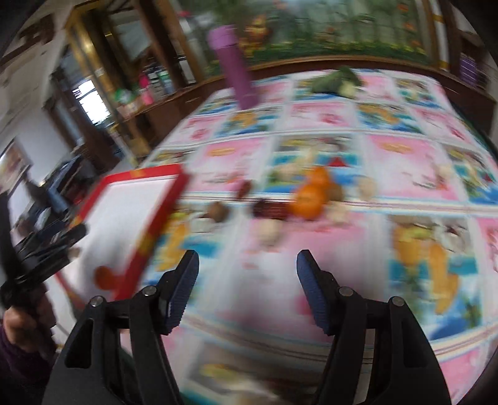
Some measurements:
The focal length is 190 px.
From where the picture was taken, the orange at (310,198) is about 0.163 metres away.
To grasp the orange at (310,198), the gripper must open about 0.028 metres.
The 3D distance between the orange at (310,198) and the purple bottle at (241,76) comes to 0.366 metres.
